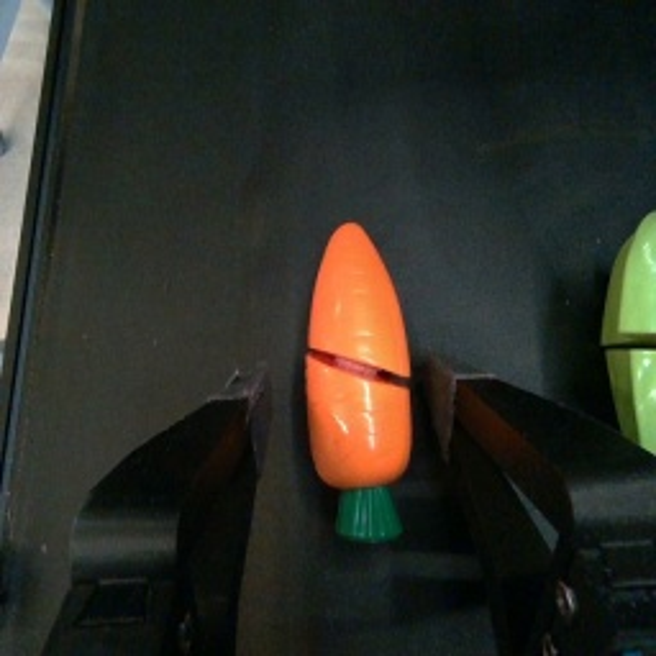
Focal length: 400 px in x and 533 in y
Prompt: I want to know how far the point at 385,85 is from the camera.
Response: 181 millimetres

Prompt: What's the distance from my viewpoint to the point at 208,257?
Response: 172 millimetres

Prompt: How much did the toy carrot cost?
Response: The photo can't tell me that.

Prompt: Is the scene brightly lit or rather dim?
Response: Rather dim.

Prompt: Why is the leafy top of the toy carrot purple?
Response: It isn't purple; it's green.

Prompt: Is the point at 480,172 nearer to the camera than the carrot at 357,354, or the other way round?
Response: the carrot at 357,354

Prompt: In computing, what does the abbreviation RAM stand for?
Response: Random-access memory.

